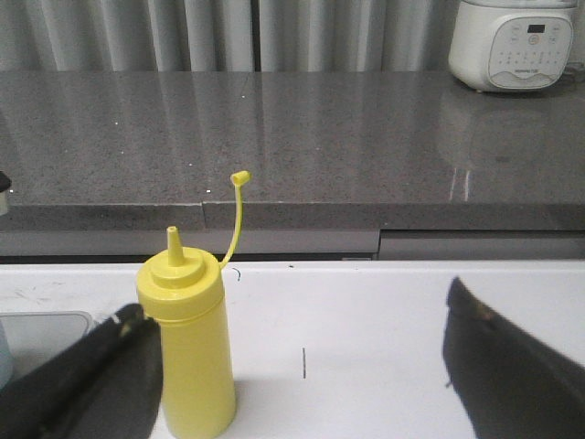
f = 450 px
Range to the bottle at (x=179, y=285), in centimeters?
~31.2 centimeters.
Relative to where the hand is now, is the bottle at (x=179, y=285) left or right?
Left.
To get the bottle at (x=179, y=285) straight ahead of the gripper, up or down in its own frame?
Down.
